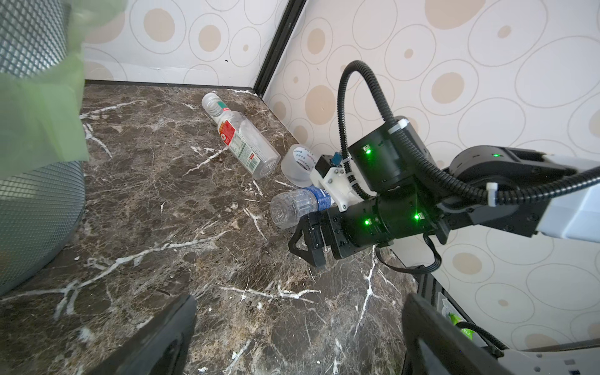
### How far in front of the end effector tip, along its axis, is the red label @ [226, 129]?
370 millimetres

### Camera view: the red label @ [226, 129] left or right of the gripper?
left

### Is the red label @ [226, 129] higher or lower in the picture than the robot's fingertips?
higher

